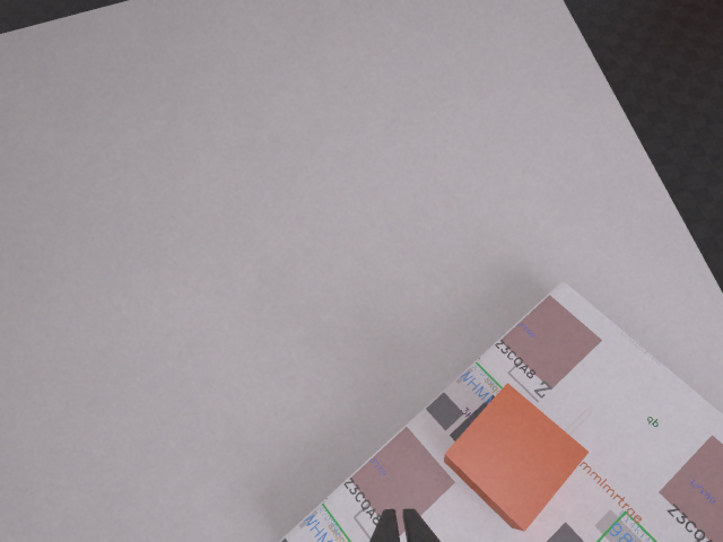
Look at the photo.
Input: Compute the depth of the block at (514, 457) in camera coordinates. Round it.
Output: 9 inches.
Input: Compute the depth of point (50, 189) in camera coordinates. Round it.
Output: 17 inches.
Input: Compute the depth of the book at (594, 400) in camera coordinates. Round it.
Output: 11 inches.
